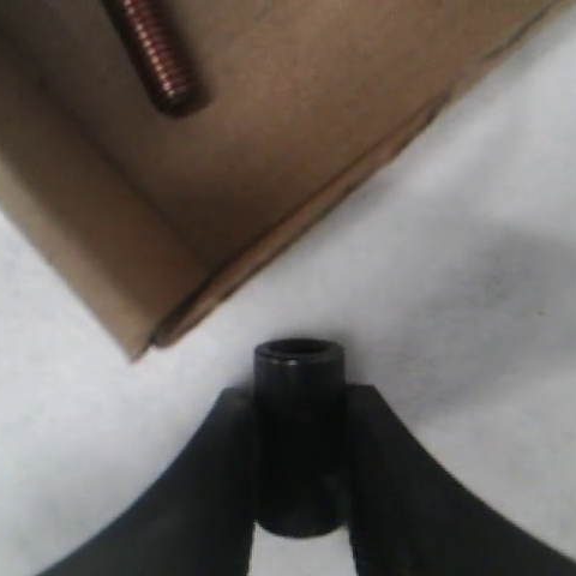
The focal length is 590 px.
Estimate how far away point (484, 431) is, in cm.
13.2
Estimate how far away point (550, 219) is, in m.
0.129
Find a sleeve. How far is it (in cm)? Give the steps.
Location: (298, 461)
Endpoints: (299, 338), (303, 536)
Apparent span = sqrt((303 - 299)^2 + (536 - 338)^2) = 198 px
Physical span: about 3.7 cm
Depth = focal length * physical span / apparent span = 590 * 3.7 / 198 = 11.0 cm
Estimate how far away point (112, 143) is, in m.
0.122
